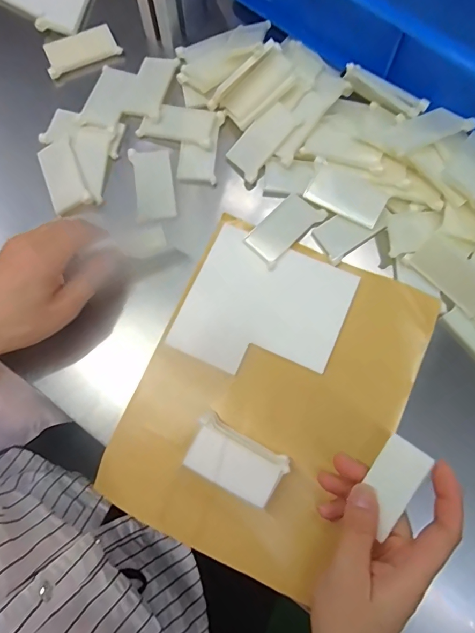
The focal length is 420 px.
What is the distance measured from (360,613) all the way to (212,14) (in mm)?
548

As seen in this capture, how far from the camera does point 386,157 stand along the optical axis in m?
0.384

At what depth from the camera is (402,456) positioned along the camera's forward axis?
0.292 m

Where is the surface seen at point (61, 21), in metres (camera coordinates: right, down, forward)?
(-0.187, -0.313, 0.444)

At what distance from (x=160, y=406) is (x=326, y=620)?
7.42 inches

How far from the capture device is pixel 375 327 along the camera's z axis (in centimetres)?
36.6

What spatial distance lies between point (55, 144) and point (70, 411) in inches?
9.93

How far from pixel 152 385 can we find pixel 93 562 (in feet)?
0.435

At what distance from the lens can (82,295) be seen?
327 millimetres

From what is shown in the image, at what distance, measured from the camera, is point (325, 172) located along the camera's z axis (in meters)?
0.384

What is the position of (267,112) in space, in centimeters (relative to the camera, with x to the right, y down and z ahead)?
(2.9, -19.4, 39.6)

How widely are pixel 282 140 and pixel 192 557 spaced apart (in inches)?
16.63

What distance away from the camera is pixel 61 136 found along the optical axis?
1.317 ft

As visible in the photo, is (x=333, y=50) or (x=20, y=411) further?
(x=20, y=411)

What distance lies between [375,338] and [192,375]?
16.1 cm

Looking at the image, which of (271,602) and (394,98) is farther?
(271,602)

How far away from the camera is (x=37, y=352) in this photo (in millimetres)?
355

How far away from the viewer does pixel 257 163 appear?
15.69 inches

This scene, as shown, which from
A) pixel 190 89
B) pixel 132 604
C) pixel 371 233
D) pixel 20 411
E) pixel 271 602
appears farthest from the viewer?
pixel 20 411

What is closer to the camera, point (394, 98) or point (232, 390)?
point (232, 390)

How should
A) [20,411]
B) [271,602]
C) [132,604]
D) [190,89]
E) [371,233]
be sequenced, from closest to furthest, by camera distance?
[132,604] → [371,233] → [190,89] → [271,602] → [20,411]

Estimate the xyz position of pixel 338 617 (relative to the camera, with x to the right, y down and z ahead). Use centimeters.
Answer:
(6.3, 18.8, 26.1)

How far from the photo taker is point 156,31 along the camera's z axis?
0.429 m
